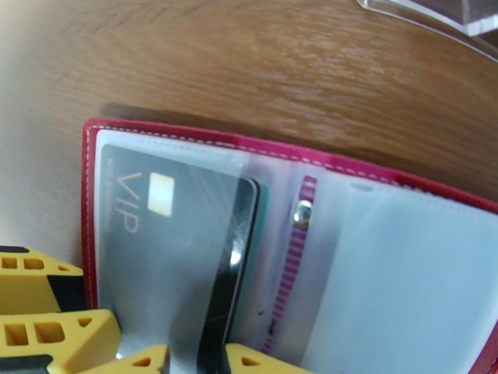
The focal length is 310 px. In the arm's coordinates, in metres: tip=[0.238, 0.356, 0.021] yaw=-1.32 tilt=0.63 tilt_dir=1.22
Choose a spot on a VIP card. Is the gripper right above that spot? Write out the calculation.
VIP card: at (167, 258)
Going straight down, the gripper lands at: (213, 345)
Offset right in the image ≈ -0.016 m
Offset up in the image ≈ 0.028 m
Image right, in the arm's axes = (cos(yaw), sin(yaw)) = (cos(-1.32), sin(-1.32)) = (0.248, -0.969)
Image up, in the arm's axes = (-sin(yaw), cos(yaw)) = (0.969, 0.248)
Move = offset right * image right + offset up * image up = -0.016 * (0.248, -0.969) + 0.028 * (0.969, 0.248) = (0.023, 0.022) m
Target = tip + move = (0.238, 0.356) + (0.023, 0.022) = (0.261, 0.378) m
Distance to move = sqrt(0.023^2 + 0.022^2) = 0.032 m
Lined up (within 0.02 m)? 0.032 >= 0.02, so no
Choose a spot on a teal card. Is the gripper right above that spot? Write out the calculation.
Teal card: at (265, 197)
Going straight down, the gripper lands at: (213, 345)
Offset right in the image ≈ 0.013 m
Offset up in the image ≈ 0.048 m
Image right, in the arm's axes = (cos(yaw), sin(yaw)) = (cos(-1.32), sin(-1.32)) = (0.248, -0.969)
Image up, in the arm's axes = (-sin(yaw), cos(yaw)) = (0.969, 0.248)
Move = offset right * image right + offset up * image up = 0.013 * (0.248, -0.969) + 0.048 * (0.969, 0.248) = (0.050, -0.001) m
Target = tip + move = (0.238, 0.356) + (0.050, -0.001) = (0.288, 0.355) m
Distance to move = sqrt(0.050^2 + (-0.001)^2) = 0.050 m
Lined up (within 0.02 m)? 0.050 >= 0.02, so no
